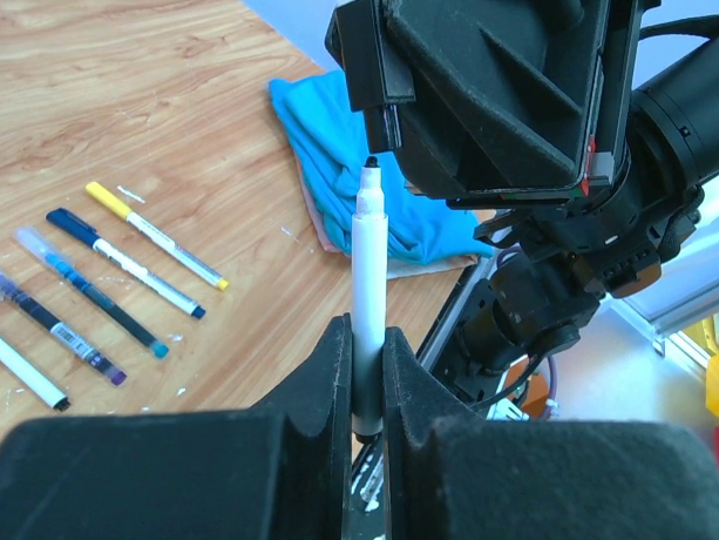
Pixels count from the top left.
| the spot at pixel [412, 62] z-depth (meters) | 0.107 |
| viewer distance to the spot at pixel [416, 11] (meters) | 0.100 |
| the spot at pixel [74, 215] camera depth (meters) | 0.363 |
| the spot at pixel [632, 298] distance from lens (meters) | 0.676 |
